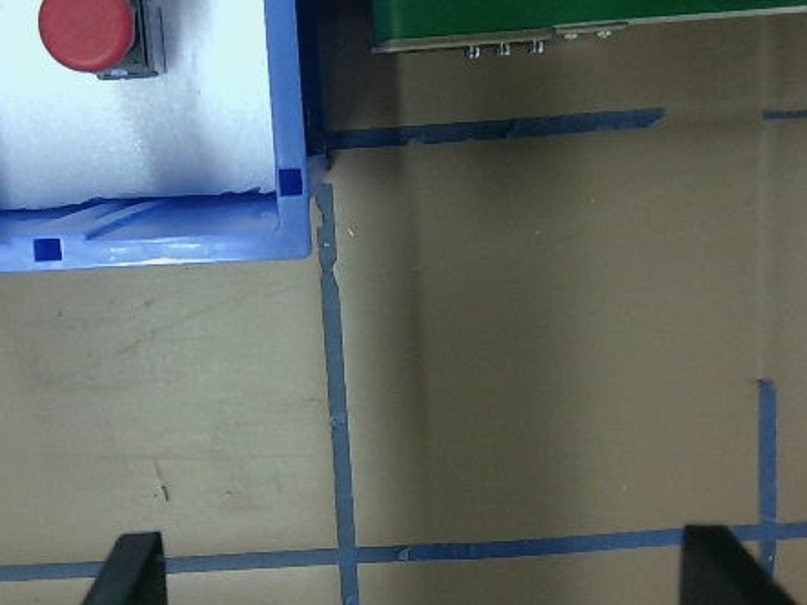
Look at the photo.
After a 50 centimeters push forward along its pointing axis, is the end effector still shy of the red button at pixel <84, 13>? No.
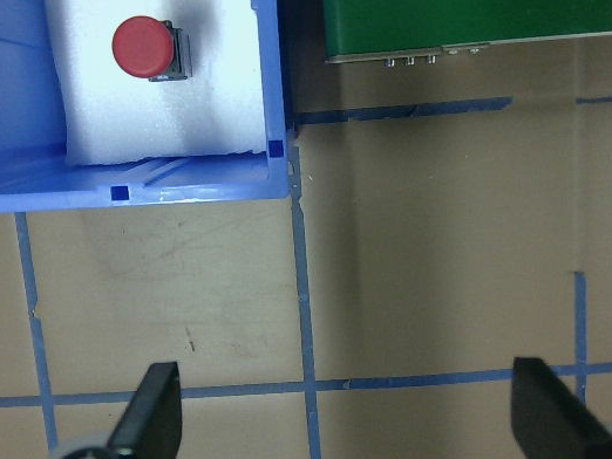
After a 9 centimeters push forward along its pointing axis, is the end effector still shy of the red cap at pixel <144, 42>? Yes.
